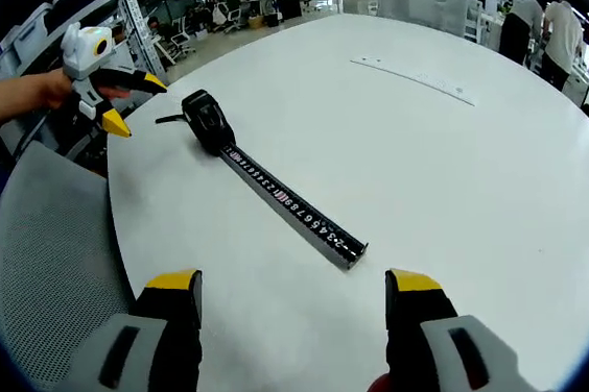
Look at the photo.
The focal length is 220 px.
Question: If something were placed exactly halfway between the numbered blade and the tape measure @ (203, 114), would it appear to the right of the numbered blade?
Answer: No.

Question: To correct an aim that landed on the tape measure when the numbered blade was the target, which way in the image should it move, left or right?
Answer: Right.

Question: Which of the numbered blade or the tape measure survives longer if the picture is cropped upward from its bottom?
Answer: The tape measure.

